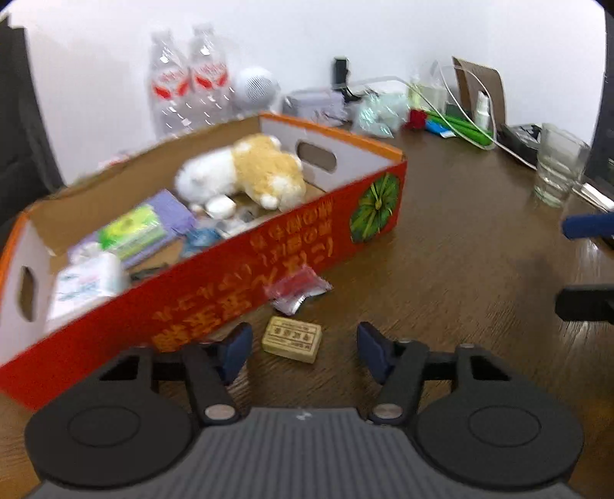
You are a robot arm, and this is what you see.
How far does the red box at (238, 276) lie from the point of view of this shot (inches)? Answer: 6.1 in
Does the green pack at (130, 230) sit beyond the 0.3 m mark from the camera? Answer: no
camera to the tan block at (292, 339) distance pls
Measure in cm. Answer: 16.1 cm
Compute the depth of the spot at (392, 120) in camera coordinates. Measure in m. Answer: 0.463 m
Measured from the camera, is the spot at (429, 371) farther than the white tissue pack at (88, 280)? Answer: no
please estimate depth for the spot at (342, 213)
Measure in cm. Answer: 18.6 cm
